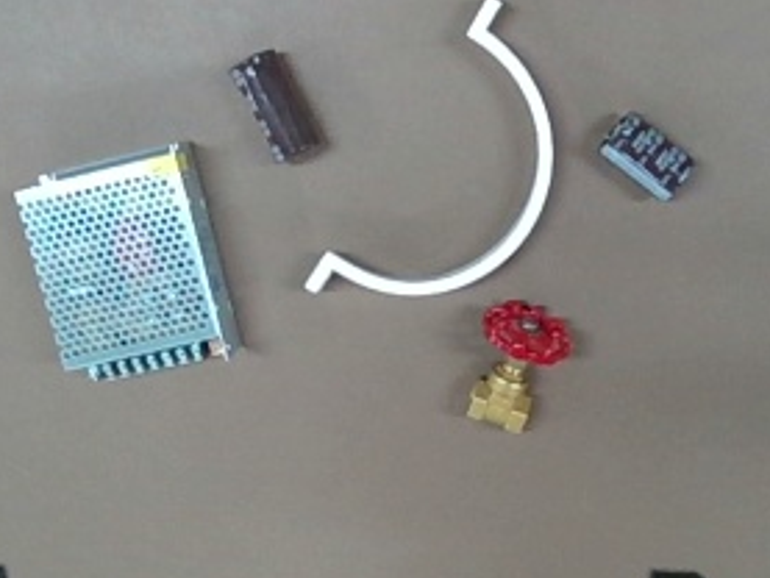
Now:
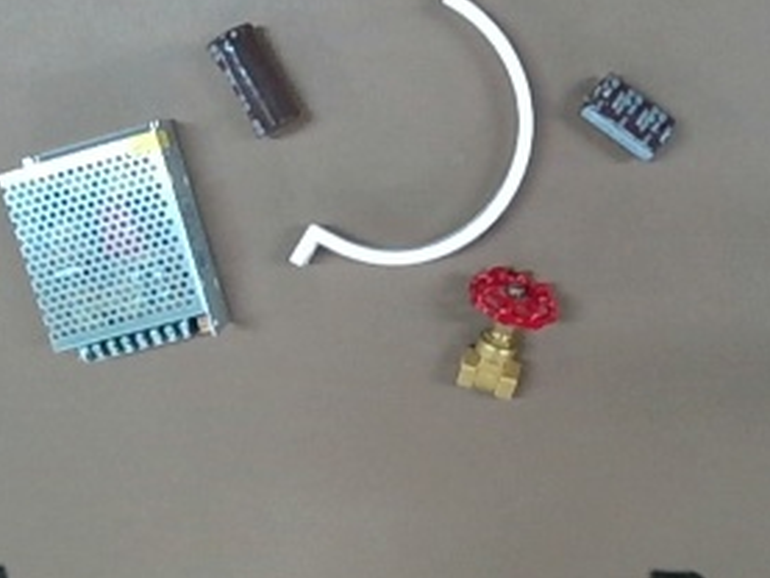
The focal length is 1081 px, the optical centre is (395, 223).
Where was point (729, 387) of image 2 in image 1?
[738, 428]
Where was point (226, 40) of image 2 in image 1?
[249, 65]
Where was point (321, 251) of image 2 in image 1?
[335, 278]
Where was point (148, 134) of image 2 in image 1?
[168, 156]
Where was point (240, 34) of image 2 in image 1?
[263, 60]
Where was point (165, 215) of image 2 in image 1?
[181, 238]
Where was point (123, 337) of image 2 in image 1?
[134, 358]
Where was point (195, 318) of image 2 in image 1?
[208, 341]
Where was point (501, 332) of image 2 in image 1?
[513, 366]
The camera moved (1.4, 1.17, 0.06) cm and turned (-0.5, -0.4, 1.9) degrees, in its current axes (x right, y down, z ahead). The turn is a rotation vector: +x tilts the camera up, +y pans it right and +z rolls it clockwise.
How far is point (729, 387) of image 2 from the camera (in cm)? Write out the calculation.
In image 1: (738, 428)
Lens distortion: small
With the camera's turn undone = (738, 428) rotated by (0.5, 0.4, -1.9) degrees = (752, 407)
Disparity in x = 752 - 729 = 23 px
Pixels from centre = 752 - 395 = 357 px
Depth = (focal length * move right - pixels from centre * move ahead) / disparity = (1081 * 1.4 - 357 * 0.06) / 23 = (1513.4 - 21.42) / 23 = 1491.98 / 23 = 64.9 cm
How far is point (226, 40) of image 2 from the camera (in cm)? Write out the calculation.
In image 1: (249, 65)
Lens distortion: small
With the camera's turn undone = (249, 65) rotated by (0.5, 0.4, -1.9) degrees = (251, 60)
Disparity in x = 251 - 226 = 25 px
Pixels from centre = 251 - 395 = -144 px
Depth = (focal length * move right - pixels from centre * move ahead) / disparity = (1081 * 1.4 - (-144) * 0.06) / 25 = (1513.4 - (-8.64)) / 25 = 1522.04 / 25 = 60.9 cm
